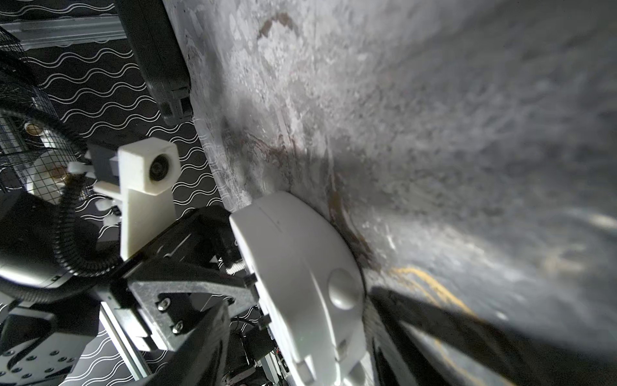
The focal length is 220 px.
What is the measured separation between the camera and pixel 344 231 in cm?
9.9

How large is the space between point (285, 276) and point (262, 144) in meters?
0.10

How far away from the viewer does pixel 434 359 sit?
78mm

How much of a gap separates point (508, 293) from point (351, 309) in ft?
0.18

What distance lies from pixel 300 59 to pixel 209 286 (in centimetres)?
13.5

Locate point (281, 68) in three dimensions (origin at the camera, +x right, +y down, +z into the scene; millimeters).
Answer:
(-12, -52, 96)

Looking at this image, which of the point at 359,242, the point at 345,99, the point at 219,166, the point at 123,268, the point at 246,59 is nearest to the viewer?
the point at 345,99

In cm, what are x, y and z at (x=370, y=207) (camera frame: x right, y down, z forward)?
(2.2, 0.5, 7.8)

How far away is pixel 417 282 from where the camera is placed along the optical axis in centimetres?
7.1

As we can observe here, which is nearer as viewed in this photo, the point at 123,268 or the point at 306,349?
the point at 306,349

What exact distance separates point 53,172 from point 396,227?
67.7cm

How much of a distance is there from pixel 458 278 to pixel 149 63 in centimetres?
43.4

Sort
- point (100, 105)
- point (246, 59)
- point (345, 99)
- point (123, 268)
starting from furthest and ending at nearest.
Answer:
point (100, 105) > point (123, 268) > point (246, 59) > point (345, 99)

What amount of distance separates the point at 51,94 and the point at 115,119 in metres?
0.13

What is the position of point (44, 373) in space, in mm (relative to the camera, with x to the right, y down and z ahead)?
(-267, 170, 209)

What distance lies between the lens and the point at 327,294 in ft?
0.29

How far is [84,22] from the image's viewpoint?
0.49 meters

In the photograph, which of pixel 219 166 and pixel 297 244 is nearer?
pixel 297 244

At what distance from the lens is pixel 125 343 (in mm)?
607

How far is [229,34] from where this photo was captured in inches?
5.31

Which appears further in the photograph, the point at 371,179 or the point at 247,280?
the point at 247,280

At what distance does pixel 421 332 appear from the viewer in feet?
0.26

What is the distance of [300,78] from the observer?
0.09 metres
